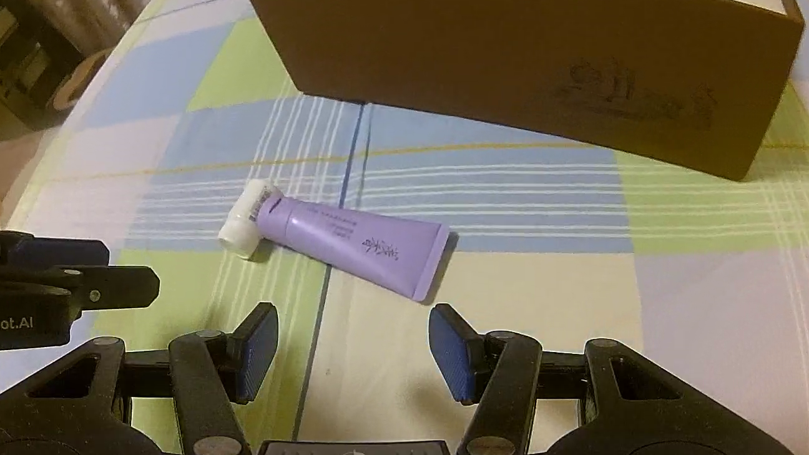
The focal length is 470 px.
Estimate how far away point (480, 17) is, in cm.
22.8
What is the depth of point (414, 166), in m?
0.298
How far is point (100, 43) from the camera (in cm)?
188.0
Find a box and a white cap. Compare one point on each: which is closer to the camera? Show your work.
Box: pixel (651, 34), depth ≈ 17.9 cm
White cap: pixel (238, 236), depth ≈ 28.1 cm
Depths: 17.9 < 28.1
Answer: box
